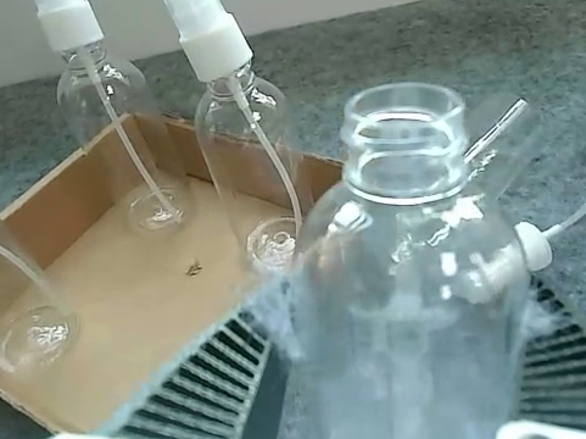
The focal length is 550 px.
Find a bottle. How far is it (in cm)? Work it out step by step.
Pixel: (104, 98)
Edge pixels: (61, 107), (137, 69)
Apparent size = √((137 - 61)² + (107 - 69)²) = 85 px
True size ≈ 3.8 cm
Distance = focal length · true size / apparent size = 550 · 3.8 / 85 = 24.6 cm
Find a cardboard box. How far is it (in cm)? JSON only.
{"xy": [134, 293], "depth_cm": 27.6}
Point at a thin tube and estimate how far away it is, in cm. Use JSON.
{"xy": [83, 53], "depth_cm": 23.6}
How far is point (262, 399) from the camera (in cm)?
10.3
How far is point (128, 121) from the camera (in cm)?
26.0
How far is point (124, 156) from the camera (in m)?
0.268
